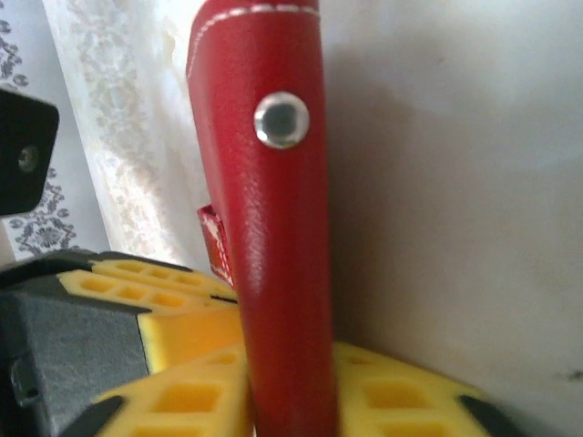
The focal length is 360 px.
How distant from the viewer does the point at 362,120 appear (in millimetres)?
69

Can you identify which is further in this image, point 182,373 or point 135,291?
point 135,291

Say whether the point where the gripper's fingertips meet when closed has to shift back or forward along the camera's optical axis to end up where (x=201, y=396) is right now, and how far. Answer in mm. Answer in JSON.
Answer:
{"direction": "back", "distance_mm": 23}

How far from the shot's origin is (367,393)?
6.8 cm

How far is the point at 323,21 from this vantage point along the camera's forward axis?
2.76 inches

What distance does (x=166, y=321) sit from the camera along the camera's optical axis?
0.335 ft

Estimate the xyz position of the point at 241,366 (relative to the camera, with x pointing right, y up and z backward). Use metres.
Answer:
(-0.010, -0.030, -0.075)

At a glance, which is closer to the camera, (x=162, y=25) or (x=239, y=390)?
(x=239, y=390)

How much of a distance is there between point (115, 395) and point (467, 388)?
2.51 inches

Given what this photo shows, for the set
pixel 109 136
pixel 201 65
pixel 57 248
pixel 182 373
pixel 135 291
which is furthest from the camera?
pixel 57 248

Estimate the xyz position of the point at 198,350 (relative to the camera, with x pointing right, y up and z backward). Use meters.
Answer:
(-0.029, -0.039, -0.109)

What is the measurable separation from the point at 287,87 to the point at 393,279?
0.046 meters

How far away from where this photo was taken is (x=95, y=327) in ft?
0.328

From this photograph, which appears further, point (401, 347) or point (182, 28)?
point (182, 28)

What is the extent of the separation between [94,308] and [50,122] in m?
0.080

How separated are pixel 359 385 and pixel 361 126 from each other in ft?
0.164

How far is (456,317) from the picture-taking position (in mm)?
64

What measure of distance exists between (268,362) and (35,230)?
551mm

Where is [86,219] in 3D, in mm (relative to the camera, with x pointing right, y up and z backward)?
(-297, 4, -515)

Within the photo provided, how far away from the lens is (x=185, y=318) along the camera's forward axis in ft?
0.349

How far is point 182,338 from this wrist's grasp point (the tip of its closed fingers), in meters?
0.035

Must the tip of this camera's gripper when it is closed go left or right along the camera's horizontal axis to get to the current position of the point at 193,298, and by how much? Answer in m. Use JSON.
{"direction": "left", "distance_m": 0.034}

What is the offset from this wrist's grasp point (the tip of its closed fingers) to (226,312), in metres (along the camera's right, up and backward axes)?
(-0.022, 0.006, -0.023)

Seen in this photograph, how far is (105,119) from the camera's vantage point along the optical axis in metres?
0.279

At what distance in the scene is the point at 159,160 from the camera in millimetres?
188

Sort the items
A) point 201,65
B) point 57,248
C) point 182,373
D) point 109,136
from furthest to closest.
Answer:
point 57,248, point 109,136, point 182,373, point 201,65
